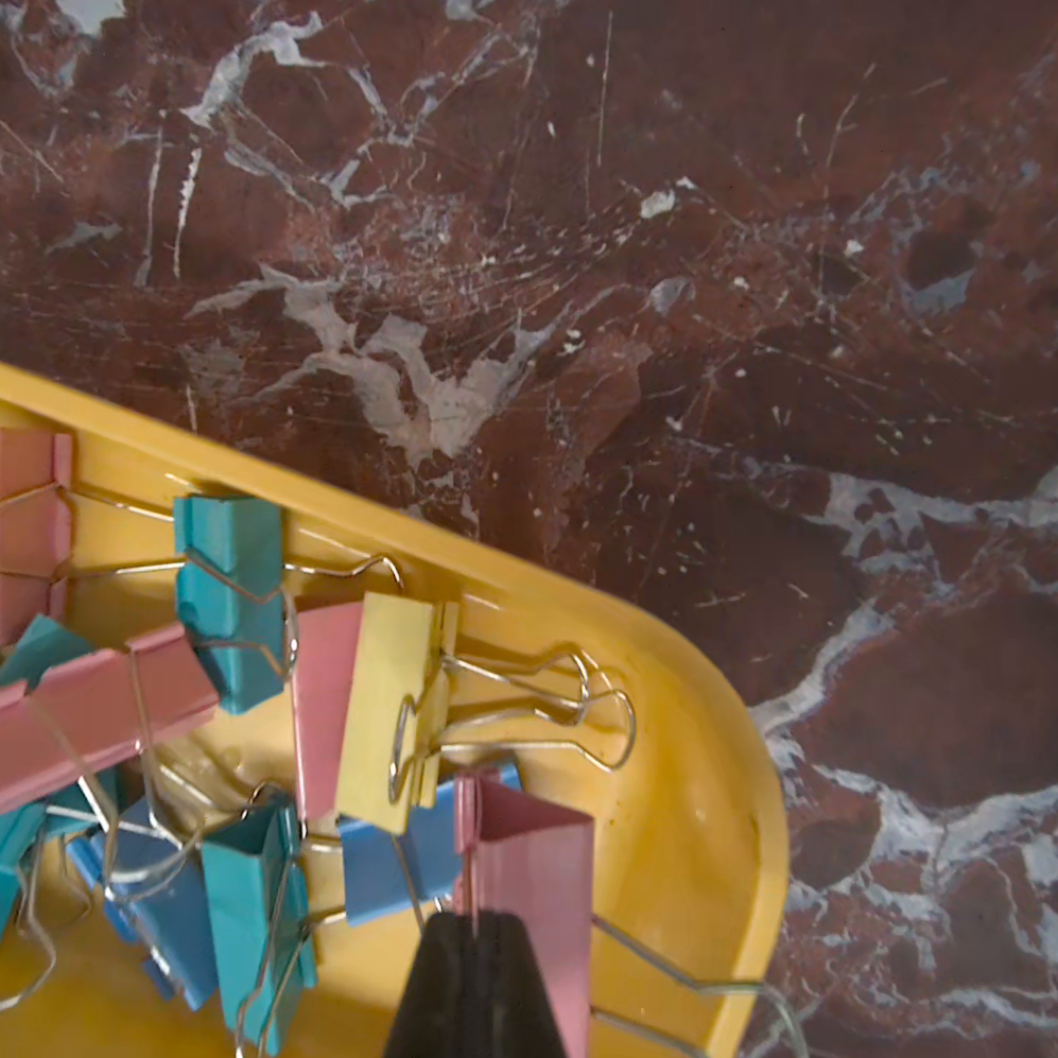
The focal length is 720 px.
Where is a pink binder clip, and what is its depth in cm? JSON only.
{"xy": [114, 703], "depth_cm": 17.1}
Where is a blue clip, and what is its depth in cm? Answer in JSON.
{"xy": [227, 531], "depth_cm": 17.5}
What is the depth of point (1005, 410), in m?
0.189
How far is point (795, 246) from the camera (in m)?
0.188
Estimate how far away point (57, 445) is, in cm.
18.9
